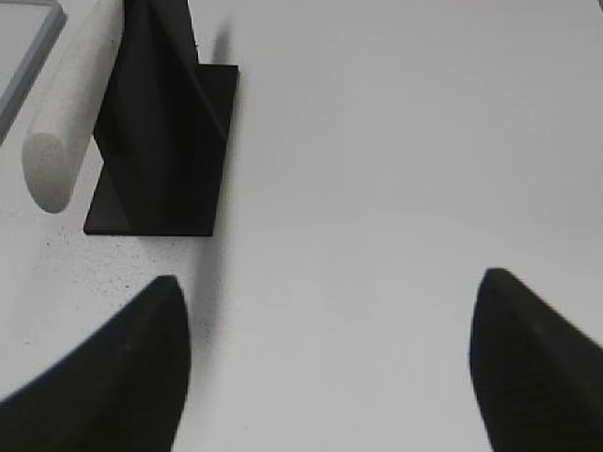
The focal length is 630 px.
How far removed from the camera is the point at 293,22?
1.702 feet

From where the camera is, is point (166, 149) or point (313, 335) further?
point (166, 149)

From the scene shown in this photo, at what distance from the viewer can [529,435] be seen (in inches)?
3.71

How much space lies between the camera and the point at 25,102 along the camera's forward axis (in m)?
0.473

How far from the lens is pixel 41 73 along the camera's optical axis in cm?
48.9

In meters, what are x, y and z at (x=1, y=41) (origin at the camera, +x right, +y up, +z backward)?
(-0.231, 0.143, -0.500)

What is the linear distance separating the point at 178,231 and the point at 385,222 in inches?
5.11

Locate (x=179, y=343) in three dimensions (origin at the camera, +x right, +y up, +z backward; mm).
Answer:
(-21, -21, -115)

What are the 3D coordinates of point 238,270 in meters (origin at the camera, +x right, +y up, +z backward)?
(-0.038, -0.027, -0.385)

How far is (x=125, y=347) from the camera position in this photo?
0.094 m

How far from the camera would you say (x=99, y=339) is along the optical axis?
3.79 inches

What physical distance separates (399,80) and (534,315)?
15.83 inches

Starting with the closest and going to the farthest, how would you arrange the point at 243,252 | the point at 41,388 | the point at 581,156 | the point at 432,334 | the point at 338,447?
1. the point at 41,388
2. the point at 338,447
3. the point at 432,334
4. the point at 243,252
5. the point at 581,156

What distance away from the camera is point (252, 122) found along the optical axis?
17.90 inches

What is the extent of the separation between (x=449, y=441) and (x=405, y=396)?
0.031m

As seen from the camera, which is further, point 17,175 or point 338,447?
point 17,175

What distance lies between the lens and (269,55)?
1.628ft

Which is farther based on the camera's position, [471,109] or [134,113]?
[471,109]

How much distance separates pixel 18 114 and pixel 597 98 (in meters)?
0.426

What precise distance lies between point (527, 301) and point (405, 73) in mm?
403

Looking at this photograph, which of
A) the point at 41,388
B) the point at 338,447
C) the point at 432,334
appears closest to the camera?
the point at 41,388

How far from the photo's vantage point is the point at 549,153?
433 millimetres

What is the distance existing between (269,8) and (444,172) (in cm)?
22.1
